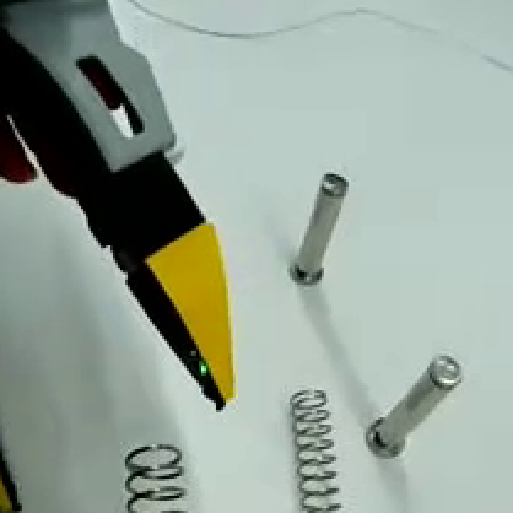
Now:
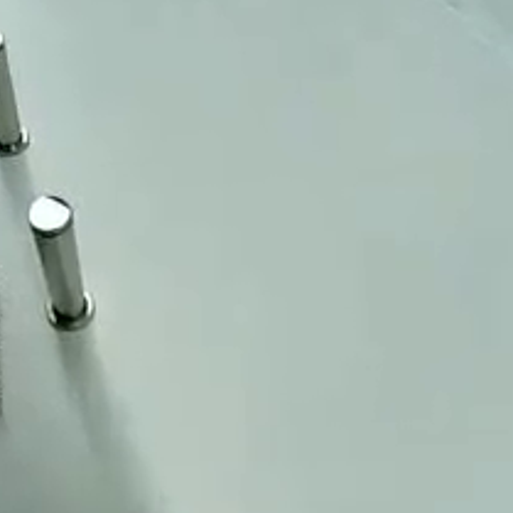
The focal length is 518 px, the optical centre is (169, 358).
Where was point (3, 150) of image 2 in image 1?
[299, 277]
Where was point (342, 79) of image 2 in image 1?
out of view
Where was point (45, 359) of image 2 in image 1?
[363, 479]
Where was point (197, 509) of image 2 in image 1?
out of view
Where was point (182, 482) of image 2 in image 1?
out of view
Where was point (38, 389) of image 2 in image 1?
[359, 504]
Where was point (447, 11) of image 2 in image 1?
out of view
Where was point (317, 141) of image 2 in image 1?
out of view
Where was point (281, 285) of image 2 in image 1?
out of view
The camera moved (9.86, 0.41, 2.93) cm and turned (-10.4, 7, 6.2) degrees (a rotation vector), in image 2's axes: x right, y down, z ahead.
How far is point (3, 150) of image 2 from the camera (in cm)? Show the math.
In image 1: (299, 277)
Lens distortion: too large to triangulate
Estimated depth ≈ 20.6 cm
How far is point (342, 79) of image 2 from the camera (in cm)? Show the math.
In image 1: out of view, so can't triangulate
Estimated depth ≈ 24.5 cm
